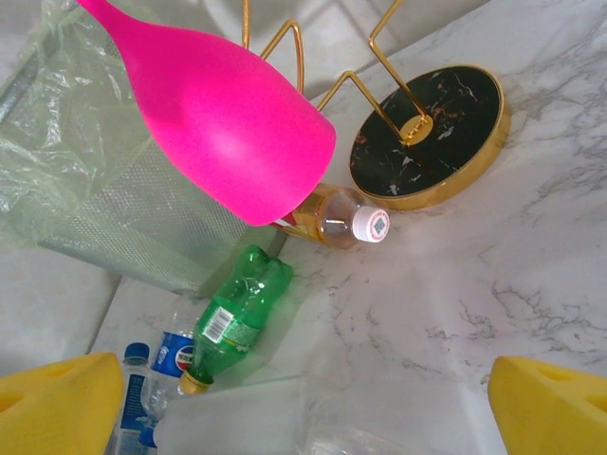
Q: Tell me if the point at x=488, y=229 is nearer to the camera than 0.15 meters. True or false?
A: false
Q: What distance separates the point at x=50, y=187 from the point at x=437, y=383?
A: Close to 0.318 meters.
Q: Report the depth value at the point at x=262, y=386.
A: Somewhere near 0.287 meters.
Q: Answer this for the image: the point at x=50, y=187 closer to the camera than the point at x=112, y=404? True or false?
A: false
